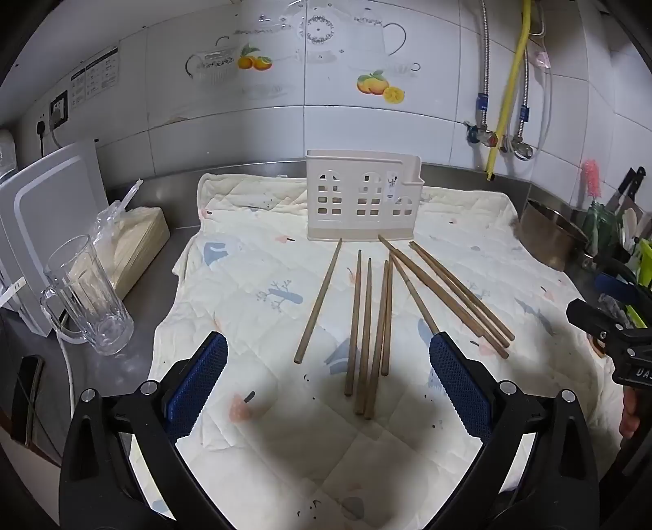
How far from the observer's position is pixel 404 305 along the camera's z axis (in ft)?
0.986

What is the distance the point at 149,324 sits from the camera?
10.39 inches

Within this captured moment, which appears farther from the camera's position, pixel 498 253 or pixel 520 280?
pixel 498 253

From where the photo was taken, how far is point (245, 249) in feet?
1.276

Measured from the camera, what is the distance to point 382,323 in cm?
27.6

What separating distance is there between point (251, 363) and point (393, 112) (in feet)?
1.625

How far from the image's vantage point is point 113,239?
30.5 centimetres

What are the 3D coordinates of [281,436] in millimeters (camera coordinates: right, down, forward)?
(-39, 143, 169)

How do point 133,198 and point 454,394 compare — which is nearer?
point 454,394

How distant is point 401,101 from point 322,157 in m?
0.243

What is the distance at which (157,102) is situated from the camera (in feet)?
1.102

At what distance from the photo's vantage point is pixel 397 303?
30.5 centimetres

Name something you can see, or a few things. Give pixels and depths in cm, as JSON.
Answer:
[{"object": "cloth", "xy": [253, 253], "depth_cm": 38.0}, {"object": "holder", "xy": [363, 196], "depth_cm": 37.8}]

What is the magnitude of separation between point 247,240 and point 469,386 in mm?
393

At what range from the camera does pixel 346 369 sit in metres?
0.230

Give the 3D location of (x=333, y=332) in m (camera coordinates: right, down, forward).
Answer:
(0.005, 0.075, 0.268)

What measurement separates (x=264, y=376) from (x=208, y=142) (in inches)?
17.15

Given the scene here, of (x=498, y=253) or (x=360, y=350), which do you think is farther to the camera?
(x=498, y=253)
